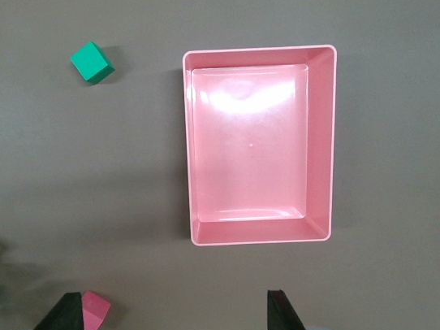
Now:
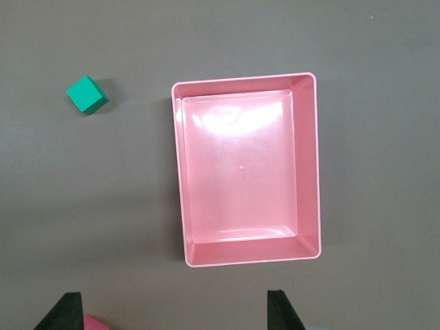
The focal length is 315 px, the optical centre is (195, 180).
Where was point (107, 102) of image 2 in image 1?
[113, 71]
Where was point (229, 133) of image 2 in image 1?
[240, 109]
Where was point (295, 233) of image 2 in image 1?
[303, 215]
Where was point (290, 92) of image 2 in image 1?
[306, 67]
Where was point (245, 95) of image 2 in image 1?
[259, 69]
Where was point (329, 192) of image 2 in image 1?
[340, 173]
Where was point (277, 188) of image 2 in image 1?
[287, 167]
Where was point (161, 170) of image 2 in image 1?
[167, 145]
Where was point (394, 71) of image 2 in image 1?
[418, 47]
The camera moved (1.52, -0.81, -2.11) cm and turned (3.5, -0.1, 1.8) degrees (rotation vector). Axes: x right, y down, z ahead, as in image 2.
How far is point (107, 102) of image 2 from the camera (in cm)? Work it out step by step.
Match in image 1: (113, 71)
Lens distortion: small
With the camera's turn undone = (113, 71) rotated by (-3.5, 0.1, -1.8) degrees = (112, 95)
Disparity in y = 95 - 102 = -7 px, too small to triangulate
Depth by eye: about 61.9 cm
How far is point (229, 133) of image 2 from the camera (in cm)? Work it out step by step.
Match in image 1: (240, 109)
Lens distortion: small
With the camera's turn undone = (240, 109) rotated by (-3.5, 0.1, -1.8) degrees = (238, 128)
Disparity in x = 238 - 229 = 9 px, too small to triangulate
Depth by eye: about 62.5 cm
